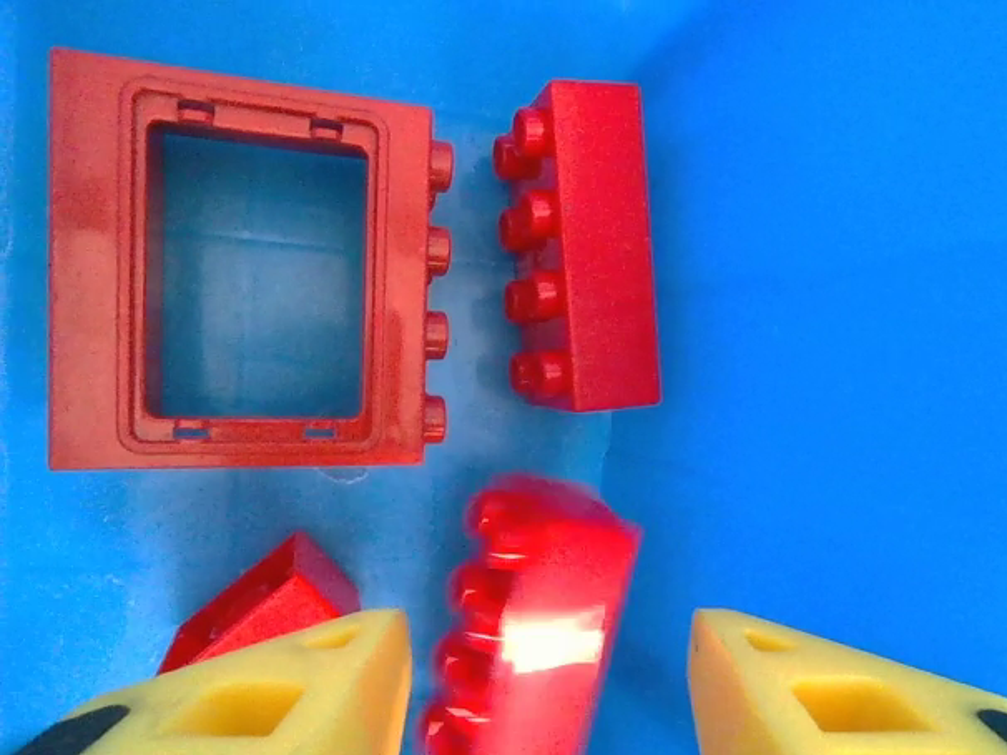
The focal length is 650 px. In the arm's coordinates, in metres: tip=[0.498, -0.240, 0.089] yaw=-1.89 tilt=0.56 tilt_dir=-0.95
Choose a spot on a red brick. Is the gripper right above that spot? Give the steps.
Red brick: at (524, 641)
Spot straight below the gripper: (514, 610)
Gap right in the picture ≈ 0.002 m
Gap up in the picture ≈ -0.005 m
Picture right, in the arm's axes = (cos(yaw), sin(yaw)) = (cos(-1.89), sin(-1.89)) = (-0.314, -0.949)
Picture up, in the arm's axes = (-sin(yaw), cos(yaw)) = (0.949, -0.314)
Move = gap right × picture right + gap up × picture up = 0.002 × (-0.314, -0.949) + (-0.005) × (0.949, -0.314) = (-0.005, 0.000) m
Target = tip + move = (0.498, -0.240) + (-0.005, 0.000) = (0.493, -0.240) m
Length of the move = √((-0.005)² + 0.000²) = 0.005 m
Lined up (within 0.02 m)? 0.005 < 0.02, so yes
